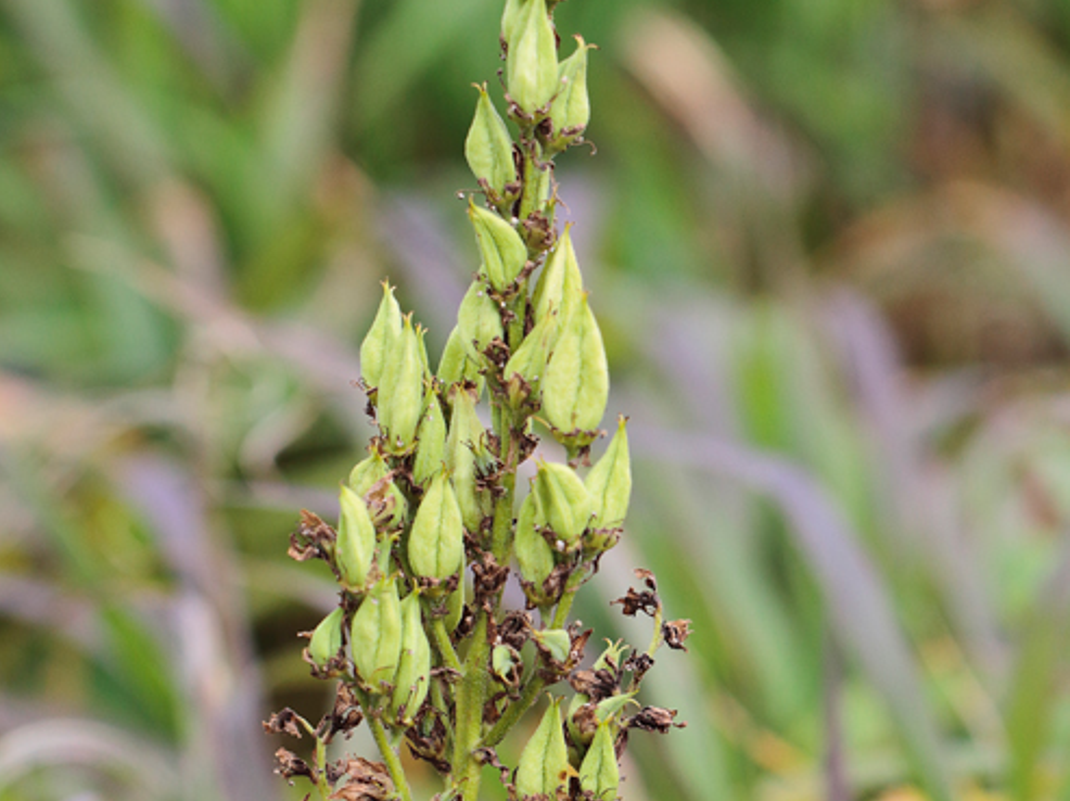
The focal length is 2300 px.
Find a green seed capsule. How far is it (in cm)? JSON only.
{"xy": [576, 378], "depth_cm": 24.0}
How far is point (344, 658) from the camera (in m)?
0.243
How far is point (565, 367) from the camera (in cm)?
24.1
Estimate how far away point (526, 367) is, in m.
0.243
